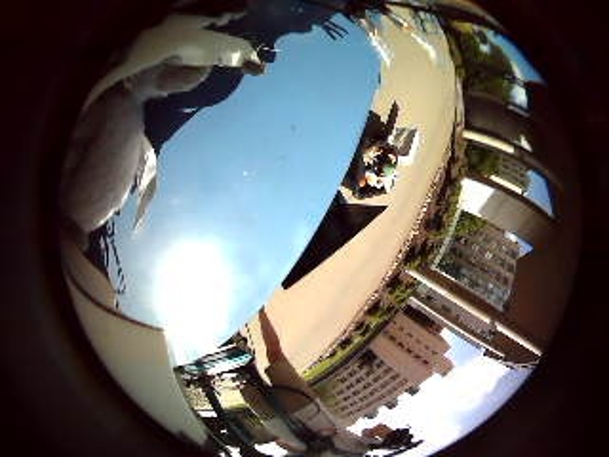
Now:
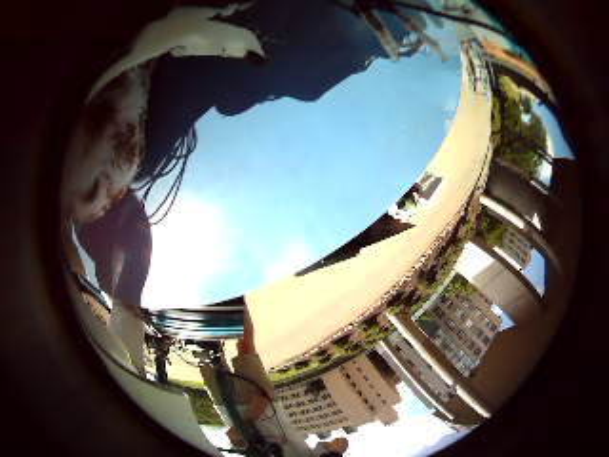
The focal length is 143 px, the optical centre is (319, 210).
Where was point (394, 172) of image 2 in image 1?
[272, 224]
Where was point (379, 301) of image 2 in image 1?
[395, 262]
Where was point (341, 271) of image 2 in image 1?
[349, 247]
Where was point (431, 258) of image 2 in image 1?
[431, 205]
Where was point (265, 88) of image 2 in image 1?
moved
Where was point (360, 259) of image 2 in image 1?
[364, 231]
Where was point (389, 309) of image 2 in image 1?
[407, 266]
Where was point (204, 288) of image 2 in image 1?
[189, 348]
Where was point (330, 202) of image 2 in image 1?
[212, 292]
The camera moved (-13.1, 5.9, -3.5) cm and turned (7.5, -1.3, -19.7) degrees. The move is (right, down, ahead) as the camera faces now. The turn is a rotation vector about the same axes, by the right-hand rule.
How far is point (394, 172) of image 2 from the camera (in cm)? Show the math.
Match in image 1: (272, 224)
Lens distortion: too large to triangulate
Estimated depth ≈ 15.4 cm
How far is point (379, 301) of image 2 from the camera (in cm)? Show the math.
Match in image 1: (395, 262)
Lens distortion: too large to triangulate
Estimated depth ≈ 342.4 cm
